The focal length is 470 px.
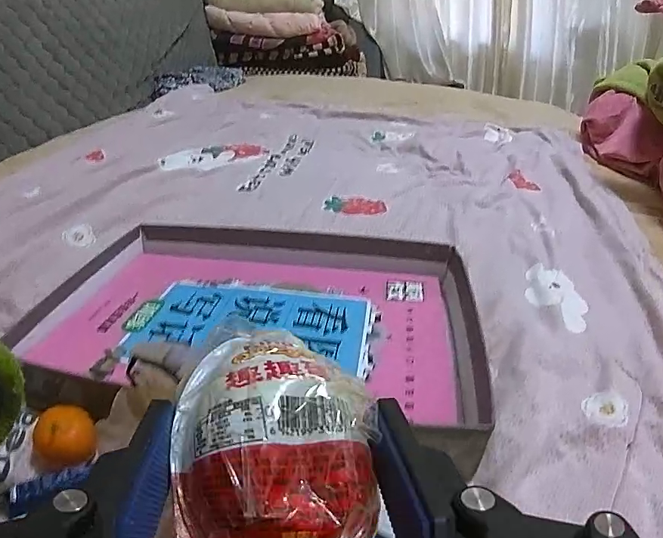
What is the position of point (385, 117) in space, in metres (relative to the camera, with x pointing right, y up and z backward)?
(0.117, 0.318, -0.939)

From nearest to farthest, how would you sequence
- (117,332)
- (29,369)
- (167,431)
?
1. (167,431)
2. (29,369)
3. (117,332)

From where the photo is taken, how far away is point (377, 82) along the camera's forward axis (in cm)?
162.1

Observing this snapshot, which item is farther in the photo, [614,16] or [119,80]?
[614,16]

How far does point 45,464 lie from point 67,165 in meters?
0.61

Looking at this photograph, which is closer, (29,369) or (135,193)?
(29,369)

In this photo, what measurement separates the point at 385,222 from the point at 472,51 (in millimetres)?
2492

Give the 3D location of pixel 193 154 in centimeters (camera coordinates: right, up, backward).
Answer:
(-21.4, 18.2, -69.1)

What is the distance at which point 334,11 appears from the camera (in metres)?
2.21

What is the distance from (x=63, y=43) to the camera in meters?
0.94

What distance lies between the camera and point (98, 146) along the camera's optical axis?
745 millimetres

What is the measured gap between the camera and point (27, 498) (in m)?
0.17

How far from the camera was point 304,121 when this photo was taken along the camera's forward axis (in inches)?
35.60

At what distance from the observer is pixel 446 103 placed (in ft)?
4.23

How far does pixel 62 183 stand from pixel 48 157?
7.63 inches

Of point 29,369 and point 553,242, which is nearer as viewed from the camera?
point 29,369

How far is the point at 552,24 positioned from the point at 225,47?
1940 mm

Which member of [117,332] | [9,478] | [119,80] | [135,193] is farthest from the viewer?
[119,80]

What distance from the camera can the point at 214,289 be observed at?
0.38 m

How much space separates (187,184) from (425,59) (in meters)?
2.41

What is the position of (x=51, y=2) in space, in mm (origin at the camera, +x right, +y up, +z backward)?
(-678, 690, -870)

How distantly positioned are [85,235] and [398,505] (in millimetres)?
464

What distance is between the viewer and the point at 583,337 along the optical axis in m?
0.34
